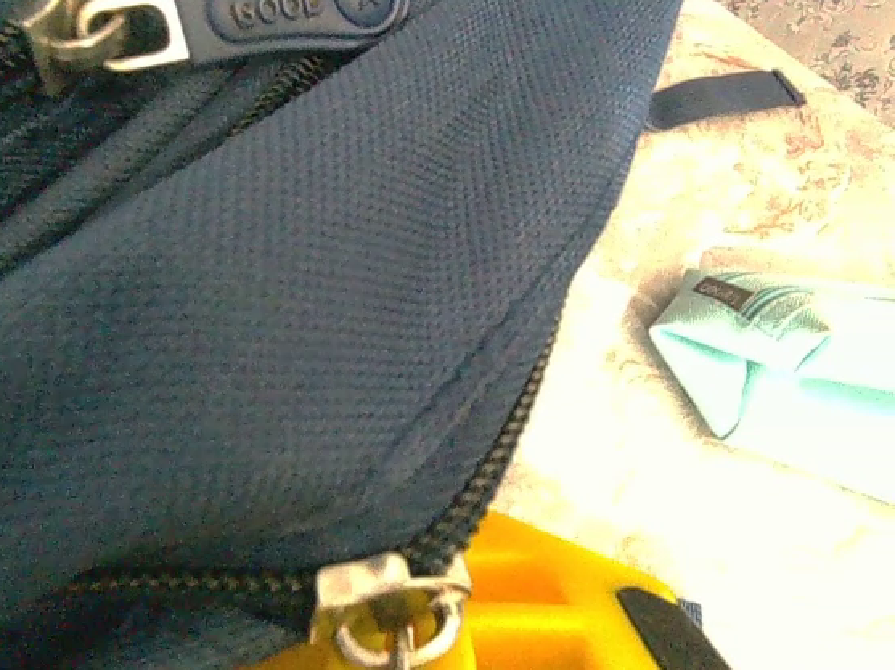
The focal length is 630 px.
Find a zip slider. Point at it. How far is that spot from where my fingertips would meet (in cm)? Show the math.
Where the fingertips would meet: at (397, 525), depth ≈ 9.3 cm
Zip slider: at (368, 596), depth ≈ 5.9 cm
Ahead = object depth - fingertip depth = 5.9 - 9.3 = -3.4 cm
Right of the fingertips ≈ -0.3 cm
Down from the fingertips ≈ -0.6 cm
Distance = sqrt(ahead^2 + right^2 + down^2) = sqrt((-3.4)^2 + (-0.3)^2 + (-0.6)^2) = 3.5 cm
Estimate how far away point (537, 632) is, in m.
0.06
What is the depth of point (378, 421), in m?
0.06
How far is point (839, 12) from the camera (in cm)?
43.3
